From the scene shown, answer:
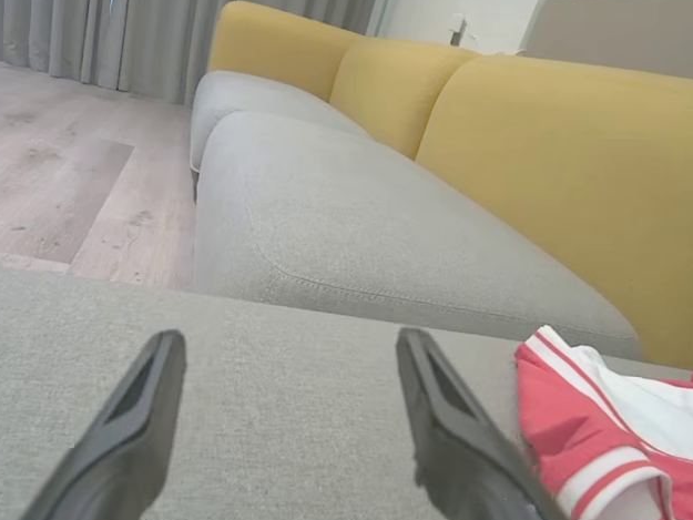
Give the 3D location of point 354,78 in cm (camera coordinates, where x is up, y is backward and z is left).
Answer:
(76.6, -238.1, -2.8)

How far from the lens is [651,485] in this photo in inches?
8.56

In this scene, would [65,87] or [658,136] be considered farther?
[65,87]

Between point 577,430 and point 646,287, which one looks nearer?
point 577,430

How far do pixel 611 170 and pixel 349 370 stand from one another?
2.573 feet

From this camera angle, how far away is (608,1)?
1.532 metres

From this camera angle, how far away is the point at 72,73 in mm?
3122

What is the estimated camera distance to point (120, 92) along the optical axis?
10.192 ft

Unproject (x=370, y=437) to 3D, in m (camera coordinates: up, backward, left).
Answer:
(-0.090, -0.272, -0.013)

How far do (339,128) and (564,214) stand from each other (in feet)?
2.638

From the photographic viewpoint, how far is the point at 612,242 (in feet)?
2.973

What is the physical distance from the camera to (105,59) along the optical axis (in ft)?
10.331

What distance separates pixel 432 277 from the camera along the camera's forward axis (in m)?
0.652

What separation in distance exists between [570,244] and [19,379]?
3.058 feet

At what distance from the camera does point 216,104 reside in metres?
1.765

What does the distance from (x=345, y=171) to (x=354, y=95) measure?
1438 millimetres

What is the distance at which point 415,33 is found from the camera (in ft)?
8.938

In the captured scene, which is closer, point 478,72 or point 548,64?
point 548,64

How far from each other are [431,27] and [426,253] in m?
2.154

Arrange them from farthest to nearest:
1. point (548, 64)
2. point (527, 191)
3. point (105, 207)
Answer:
point (105, 207)
point (548, 64)
point (527, 191)

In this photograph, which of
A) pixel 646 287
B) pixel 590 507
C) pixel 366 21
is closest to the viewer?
pixel 590 507

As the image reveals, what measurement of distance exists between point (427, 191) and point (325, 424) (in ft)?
2.725

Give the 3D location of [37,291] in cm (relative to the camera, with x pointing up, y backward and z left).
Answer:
(-1.9, -32.0, 19.3)
